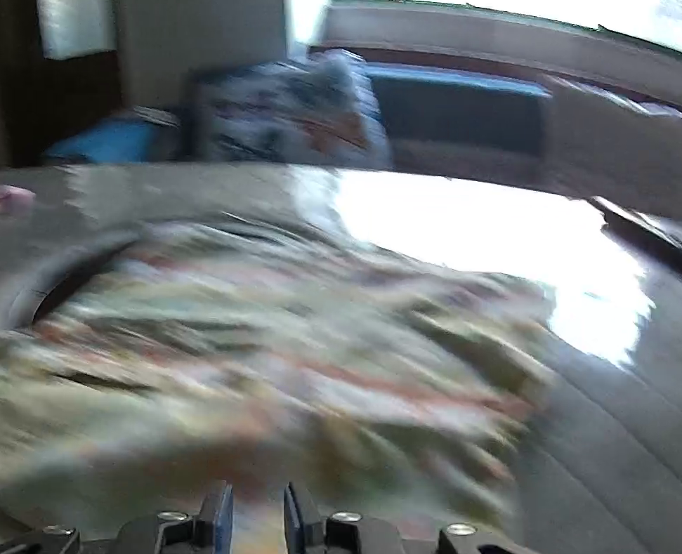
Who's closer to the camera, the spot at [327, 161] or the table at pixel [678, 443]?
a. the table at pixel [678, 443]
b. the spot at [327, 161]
a. the table at pixel [678, 443]
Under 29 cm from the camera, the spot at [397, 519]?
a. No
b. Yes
b. Yes
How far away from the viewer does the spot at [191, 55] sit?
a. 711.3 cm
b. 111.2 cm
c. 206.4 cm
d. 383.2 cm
c. 206.4 cm
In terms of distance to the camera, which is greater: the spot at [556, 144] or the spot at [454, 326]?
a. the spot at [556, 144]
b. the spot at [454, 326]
a. the spot at [556, 144]
